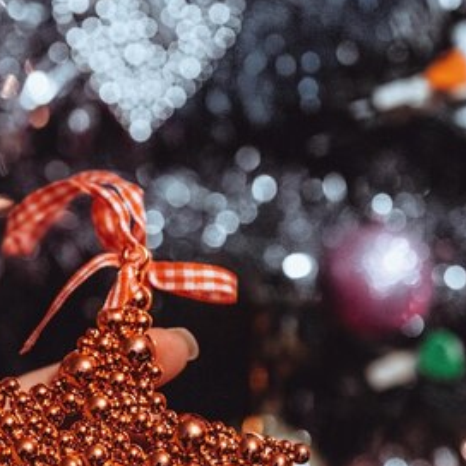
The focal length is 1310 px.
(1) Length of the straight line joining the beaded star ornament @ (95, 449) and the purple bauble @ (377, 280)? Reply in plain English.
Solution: It's about 7.7 in.
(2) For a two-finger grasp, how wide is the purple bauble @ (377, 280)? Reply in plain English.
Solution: 2.0 in, roughly.
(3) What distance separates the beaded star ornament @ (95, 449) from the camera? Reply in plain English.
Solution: The camera is 16.3 in from the beaded star ornament @ (95, 449).
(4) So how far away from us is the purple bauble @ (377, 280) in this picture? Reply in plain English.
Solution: About 22.2 in.
